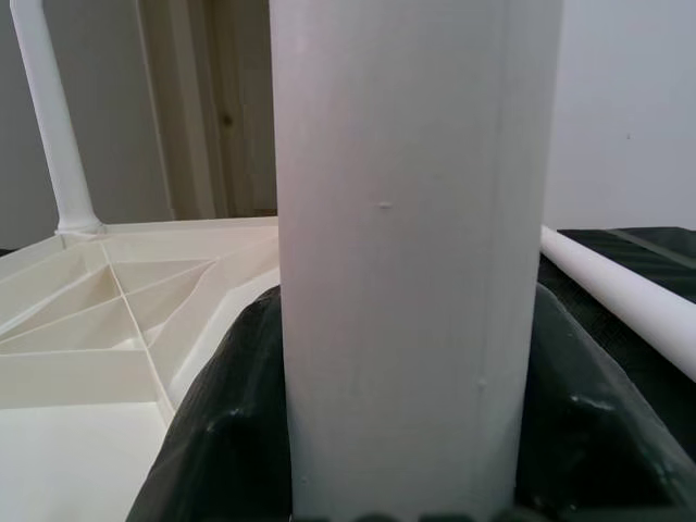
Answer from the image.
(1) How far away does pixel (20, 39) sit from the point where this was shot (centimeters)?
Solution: 43.6 centimeters.
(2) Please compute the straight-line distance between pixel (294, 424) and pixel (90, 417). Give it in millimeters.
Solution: Estimated: 190 millimeters.
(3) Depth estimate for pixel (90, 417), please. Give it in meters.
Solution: That's 0.204 meters.
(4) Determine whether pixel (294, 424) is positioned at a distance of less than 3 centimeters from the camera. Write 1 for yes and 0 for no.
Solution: 0
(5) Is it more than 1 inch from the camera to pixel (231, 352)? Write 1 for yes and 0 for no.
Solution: 1
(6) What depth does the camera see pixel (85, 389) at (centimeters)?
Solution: About 21.8 centimeters.
